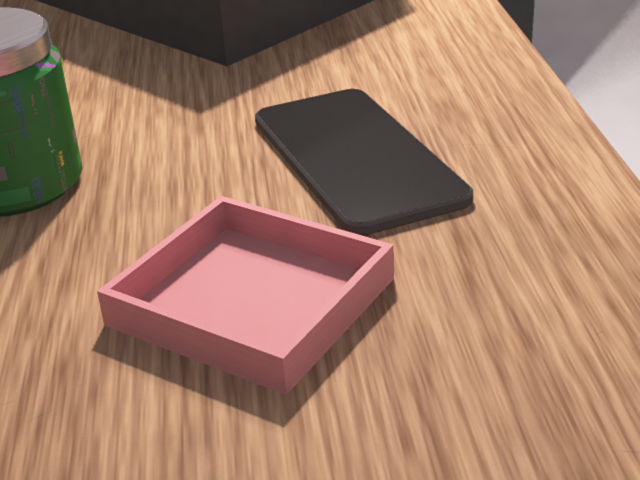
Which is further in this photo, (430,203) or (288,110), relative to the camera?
(288,110)

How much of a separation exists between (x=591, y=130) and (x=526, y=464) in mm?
291

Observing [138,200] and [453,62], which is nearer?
[138,200]

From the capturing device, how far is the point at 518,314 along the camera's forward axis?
0.476 metres

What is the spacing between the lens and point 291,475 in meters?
0.398

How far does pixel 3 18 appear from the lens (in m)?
0.568

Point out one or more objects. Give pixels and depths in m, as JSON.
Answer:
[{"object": "phone", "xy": [362, 162], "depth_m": 0.591}]

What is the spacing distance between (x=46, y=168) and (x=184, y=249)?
0.349ft

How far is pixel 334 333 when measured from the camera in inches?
18.23

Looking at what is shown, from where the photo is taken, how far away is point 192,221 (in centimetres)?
52.2

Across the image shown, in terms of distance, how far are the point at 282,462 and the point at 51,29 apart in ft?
1.736

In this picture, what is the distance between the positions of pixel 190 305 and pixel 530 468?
0.596 ft

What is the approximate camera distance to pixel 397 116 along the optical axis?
0.657m

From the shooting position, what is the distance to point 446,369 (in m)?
0.446

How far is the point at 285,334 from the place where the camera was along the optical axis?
18.42 inches

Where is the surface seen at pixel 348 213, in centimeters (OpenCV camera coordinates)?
(1.5, -1.4, 54.4)

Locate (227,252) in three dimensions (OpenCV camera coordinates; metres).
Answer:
(-0.048, 0.006, 0.528)

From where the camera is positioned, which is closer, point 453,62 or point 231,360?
point 231,360
